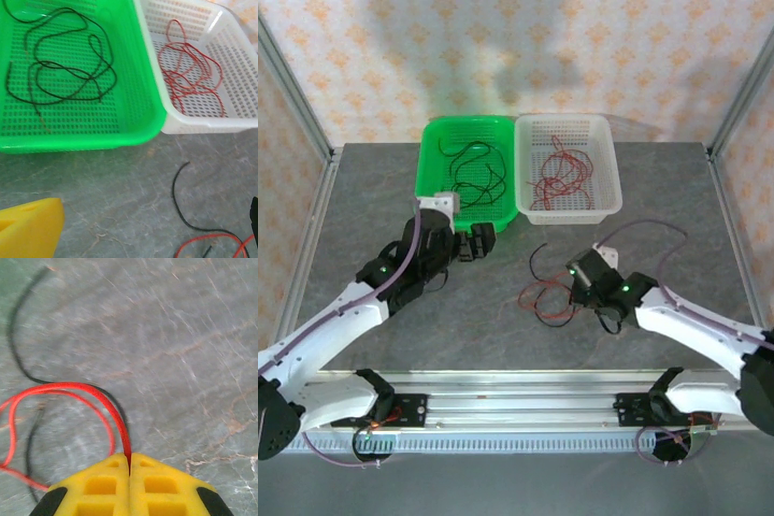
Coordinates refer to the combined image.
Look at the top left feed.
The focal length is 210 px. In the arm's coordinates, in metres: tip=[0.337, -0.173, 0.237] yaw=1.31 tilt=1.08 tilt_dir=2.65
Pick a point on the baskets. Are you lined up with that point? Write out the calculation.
Baskets: pixel (91, 141)
Going straight down, the gripper lands at: (89, 246)
Gap right in the image ≈ -0.025 m
Gap up in the image ≈ 0.095 m
Image right, in the arm's axes = (cos(yaw), sin(yaw)) = (cos(1.31), sin(1.31)) = (0.258, 0.966)
Image up, in the arm's axes = (-sin(yaw), cos(yaw)) = (-0.966, 0.258)
Move = gap right × image right + gap up × image up = -0.025 × (0.258, 0.966) + 0.095 × (-0.966, 0.258) = (-0.098, 0.000) m
New position = tip + move = (0.337, -0.173) + (-0.098, 0.000) = (0.239, -0.173) m
Distance to move = √((-0.098)² + 0.000²) = 0.098 m
Lined up (within 0.02 m)? 0.098 ≥ 0.02, so no
